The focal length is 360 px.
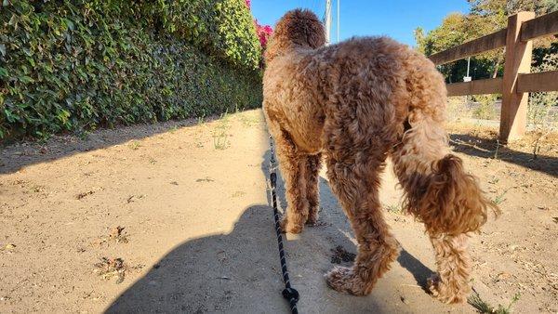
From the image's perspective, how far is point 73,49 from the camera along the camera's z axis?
15.4ft

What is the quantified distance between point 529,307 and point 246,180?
2844 mm

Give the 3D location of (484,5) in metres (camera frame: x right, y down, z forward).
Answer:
(17.12, -12.70, 30.08)

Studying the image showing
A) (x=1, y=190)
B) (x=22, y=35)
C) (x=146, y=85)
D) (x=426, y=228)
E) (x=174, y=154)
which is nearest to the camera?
(x=426, y=228)

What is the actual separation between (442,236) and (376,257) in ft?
1.30

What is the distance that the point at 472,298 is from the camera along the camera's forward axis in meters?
2.09

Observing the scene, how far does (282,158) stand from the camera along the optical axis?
9.84 feet

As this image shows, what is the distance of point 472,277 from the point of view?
2361mm

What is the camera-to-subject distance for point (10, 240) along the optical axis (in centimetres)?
240

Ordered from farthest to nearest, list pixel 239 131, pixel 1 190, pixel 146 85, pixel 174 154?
1. pixel 239 131
2. pixel 146 85
3. pixel 174 154
4. pixel 1 190

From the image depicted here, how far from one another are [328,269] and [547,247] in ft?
5.57

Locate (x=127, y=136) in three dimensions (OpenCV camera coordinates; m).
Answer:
(-2.35, -0.33, 5.60)

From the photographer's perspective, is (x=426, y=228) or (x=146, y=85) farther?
(x=146, y=85)

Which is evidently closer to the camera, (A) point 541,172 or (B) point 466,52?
(A) point 541,172

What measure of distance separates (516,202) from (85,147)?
499 centimetres

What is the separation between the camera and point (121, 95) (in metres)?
5.82

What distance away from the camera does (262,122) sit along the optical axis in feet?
32.7

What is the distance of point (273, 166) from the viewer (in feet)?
13.4

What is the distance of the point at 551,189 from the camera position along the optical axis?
3.75 m

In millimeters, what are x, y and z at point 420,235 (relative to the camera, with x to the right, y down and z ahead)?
(1186, 657, 3012)

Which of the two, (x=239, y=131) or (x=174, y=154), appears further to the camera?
(x=239, y=131)

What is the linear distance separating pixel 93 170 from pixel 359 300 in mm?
3108

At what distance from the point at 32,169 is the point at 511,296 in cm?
422
